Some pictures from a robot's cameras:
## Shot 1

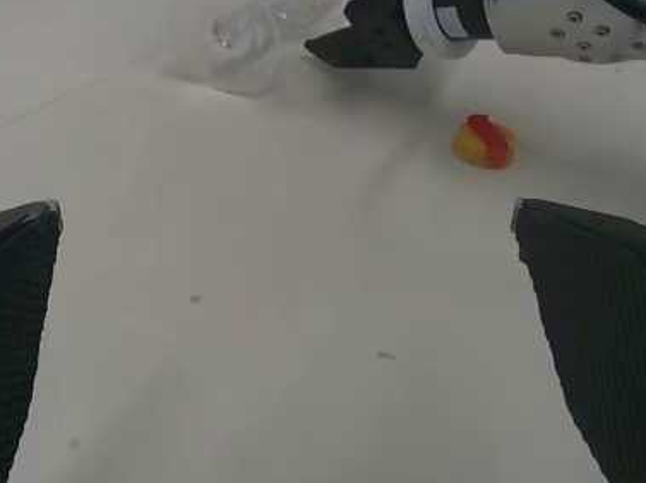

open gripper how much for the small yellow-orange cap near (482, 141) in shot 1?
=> 3.0 cm
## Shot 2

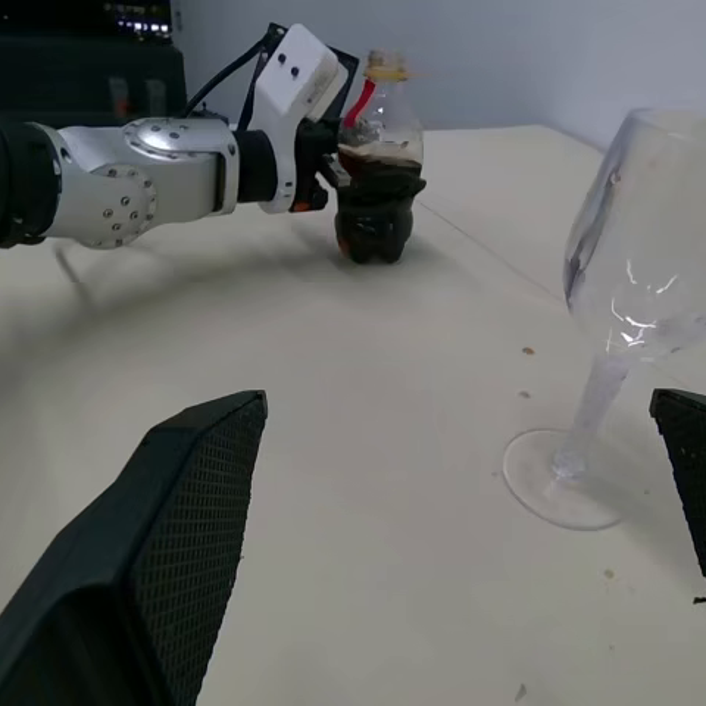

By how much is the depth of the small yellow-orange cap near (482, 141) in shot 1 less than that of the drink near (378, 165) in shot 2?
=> 7.7 cm
